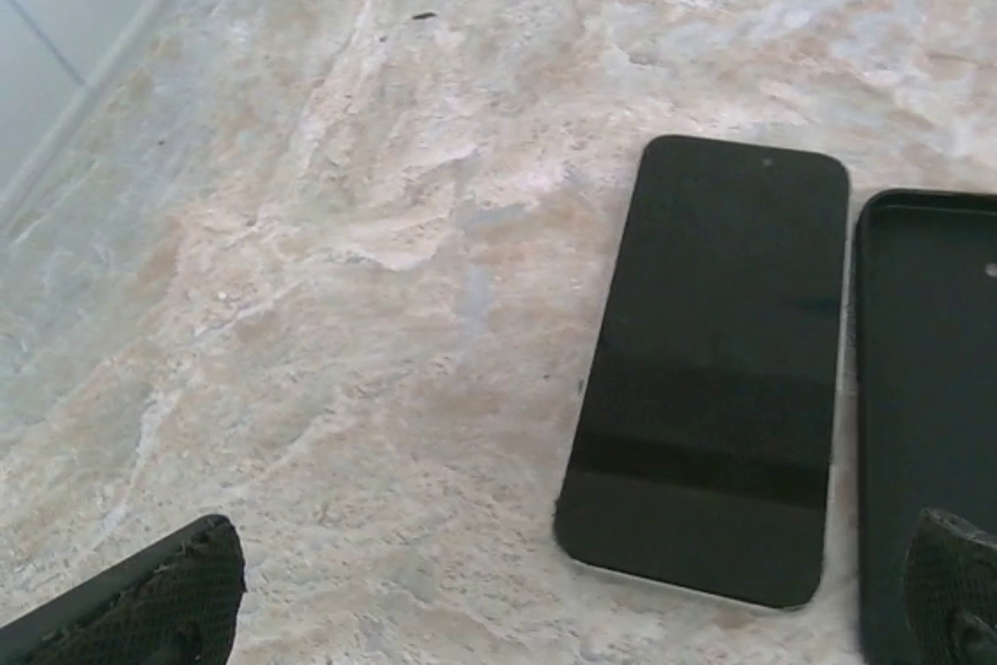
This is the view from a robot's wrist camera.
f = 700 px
1. hmm, the phone case at x=996, y=416... left of my hand or right?
right
2. What's the approach distance from the fingertips to the phone case at x=996, y=416 (cm)? Digits only.
8.8
